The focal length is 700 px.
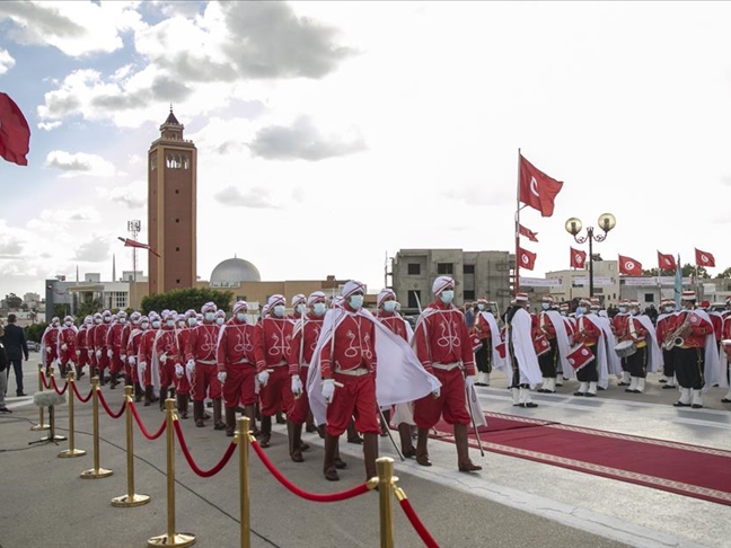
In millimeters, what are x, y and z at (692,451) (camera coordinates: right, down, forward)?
(4132, 2249, 8897)

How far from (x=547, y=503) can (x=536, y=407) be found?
7107 millimetres

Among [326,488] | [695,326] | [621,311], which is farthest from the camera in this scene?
[621,311]

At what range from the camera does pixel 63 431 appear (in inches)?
490

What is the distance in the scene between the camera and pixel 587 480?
742cm

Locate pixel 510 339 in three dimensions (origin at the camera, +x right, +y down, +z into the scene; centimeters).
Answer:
(304, 139, 1475)

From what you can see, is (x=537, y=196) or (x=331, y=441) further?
(x=537, y=196)

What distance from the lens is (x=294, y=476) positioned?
817 cm

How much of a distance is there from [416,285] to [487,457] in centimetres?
6054

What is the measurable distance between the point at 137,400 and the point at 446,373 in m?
11.1

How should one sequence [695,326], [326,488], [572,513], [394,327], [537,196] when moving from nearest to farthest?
[572,513] < [326,488] < [394,327] < [695,326] < [537,196]

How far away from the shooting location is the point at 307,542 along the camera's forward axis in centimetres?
567

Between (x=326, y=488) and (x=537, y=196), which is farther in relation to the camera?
(x=537, y=196)

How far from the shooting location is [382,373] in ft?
28.1

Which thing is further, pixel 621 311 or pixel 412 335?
pixel 621 311

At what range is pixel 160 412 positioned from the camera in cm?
1484

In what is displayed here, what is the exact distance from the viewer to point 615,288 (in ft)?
250

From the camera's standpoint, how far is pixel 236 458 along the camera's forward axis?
9.05m

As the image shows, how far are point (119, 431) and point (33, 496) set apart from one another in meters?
4.25

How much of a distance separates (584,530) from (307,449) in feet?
16.5

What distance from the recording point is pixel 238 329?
11.4 metres

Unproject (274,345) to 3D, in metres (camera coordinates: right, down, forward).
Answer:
(-1.37, 1.08, 10.56)

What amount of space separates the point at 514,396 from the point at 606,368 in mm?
3443
